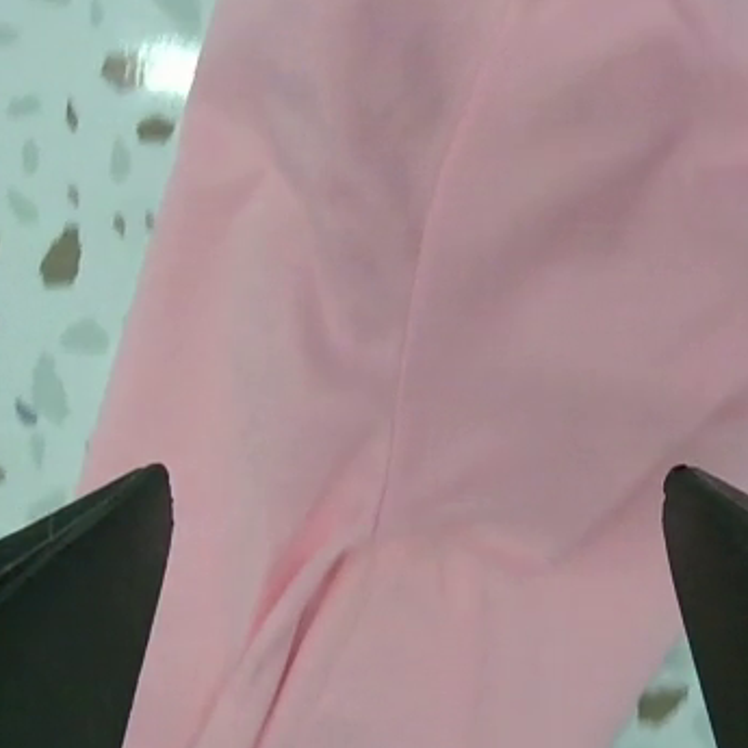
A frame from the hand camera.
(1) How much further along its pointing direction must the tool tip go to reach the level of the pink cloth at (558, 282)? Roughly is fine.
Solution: 11 cm.
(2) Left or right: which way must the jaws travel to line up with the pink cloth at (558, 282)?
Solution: Right.
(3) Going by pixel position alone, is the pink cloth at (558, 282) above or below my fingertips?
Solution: Above.
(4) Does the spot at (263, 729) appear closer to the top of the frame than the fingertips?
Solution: No.
